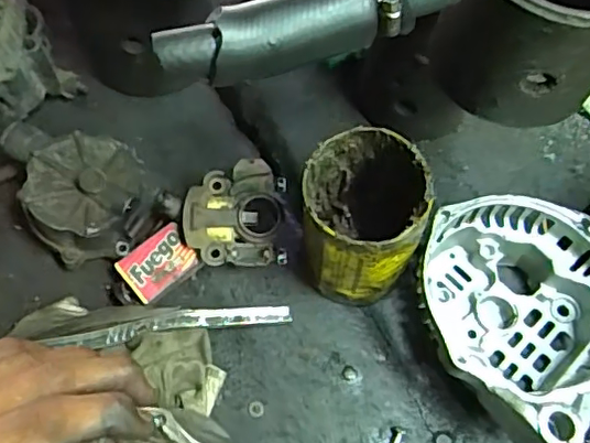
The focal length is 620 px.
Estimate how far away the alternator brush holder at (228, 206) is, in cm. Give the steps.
Edge pixels: (243, 158), (243, 267)
Physical size ~ 7.8 cm
Apparent size = 267 - 158 = 109 px
Distance from the camera = focal length * physical size / apparent size = 620 * 7.8 / 109 = 44.4 cm
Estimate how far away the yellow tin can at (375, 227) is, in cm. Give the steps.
Edge pixels: (367, 126), (367, 303)
Physical size ~ 11.3 cm
Apparent size = 303 - 126 = 177 px
Distance from the camera = focal length * physical size / apparent size = 620 * 11.3 / 177 = 39.6 cm
